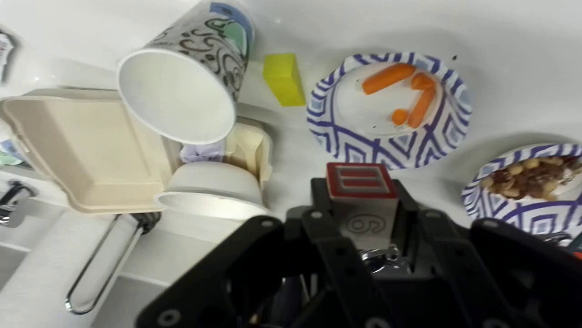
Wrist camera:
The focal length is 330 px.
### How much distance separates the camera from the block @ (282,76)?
It's roughly 320 millimetres from the lens.

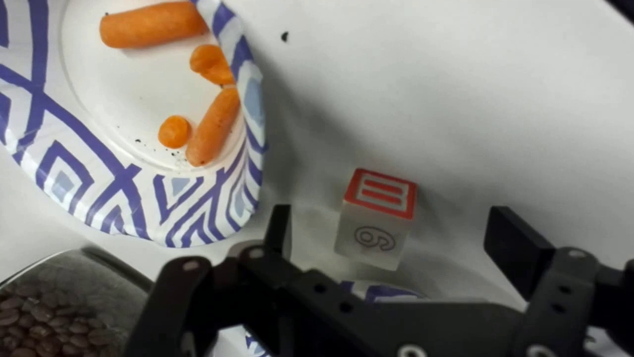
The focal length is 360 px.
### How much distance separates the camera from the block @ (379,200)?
It's roughly 154 millimetres from the lens.

